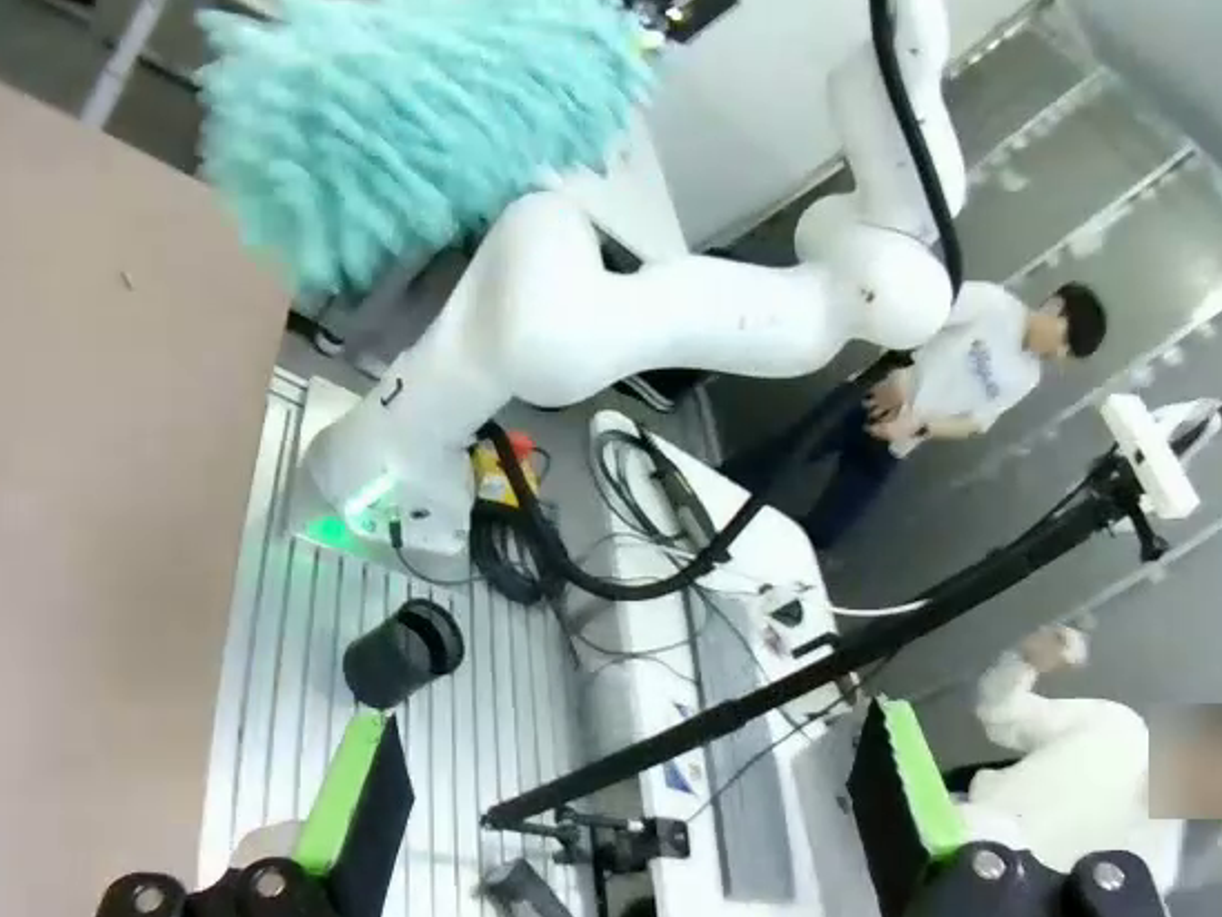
- object width the black cylinder (cm): 6.4
- physical length of the black cylinder (cm): 10.6
